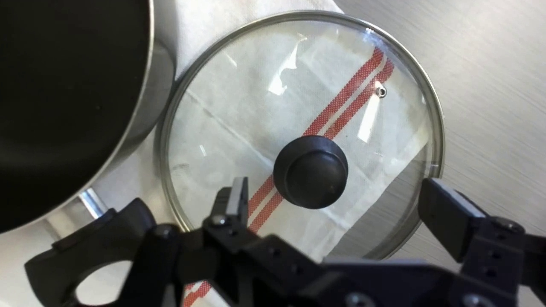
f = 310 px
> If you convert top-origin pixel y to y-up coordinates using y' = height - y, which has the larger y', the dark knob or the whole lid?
the whole lid
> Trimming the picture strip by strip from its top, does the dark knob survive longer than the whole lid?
yes
